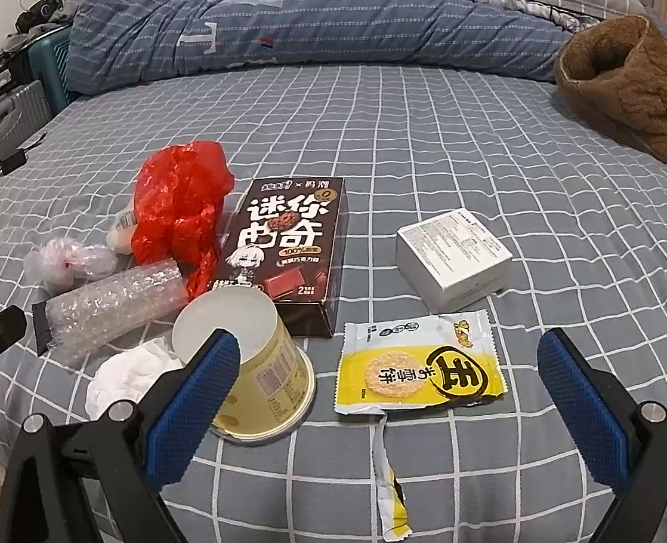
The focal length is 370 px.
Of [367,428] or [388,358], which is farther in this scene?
[388,358]

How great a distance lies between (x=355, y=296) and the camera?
0.998 ft

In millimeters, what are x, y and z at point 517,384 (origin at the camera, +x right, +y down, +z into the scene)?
(126, 83, 228)

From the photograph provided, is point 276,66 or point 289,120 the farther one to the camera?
point 276,66

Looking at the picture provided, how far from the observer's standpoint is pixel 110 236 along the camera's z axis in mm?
331

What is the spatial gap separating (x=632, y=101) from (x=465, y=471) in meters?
0.63

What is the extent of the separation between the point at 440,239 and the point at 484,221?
0.338 feet

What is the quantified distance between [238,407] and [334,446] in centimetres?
6.3

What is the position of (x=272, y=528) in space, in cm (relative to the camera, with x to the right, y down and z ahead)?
(-4.4, 15.9, 18.5)

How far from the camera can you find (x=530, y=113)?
0.58m

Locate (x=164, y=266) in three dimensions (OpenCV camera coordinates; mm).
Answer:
(-146, -1, 293)

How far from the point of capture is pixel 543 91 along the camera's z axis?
0.68 m

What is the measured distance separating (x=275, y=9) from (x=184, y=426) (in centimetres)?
93.2

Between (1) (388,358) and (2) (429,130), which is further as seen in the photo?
(2) (429,130)

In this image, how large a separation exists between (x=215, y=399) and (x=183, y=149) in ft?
0.87

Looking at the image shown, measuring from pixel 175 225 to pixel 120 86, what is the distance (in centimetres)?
91.2

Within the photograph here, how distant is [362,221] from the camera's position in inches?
14.60

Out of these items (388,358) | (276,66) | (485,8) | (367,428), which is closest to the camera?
(367,428)

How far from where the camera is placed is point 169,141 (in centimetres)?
56.8

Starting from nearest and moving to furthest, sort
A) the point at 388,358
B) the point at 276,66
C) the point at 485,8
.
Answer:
the point at 388,358 < the point at 485,8 < the point at 276,66

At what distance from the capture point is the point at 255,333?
19.6 centimetres

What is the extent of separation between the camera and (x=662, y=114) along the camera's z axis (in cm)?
40.0

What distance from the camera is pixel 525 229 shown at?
13.53 inches
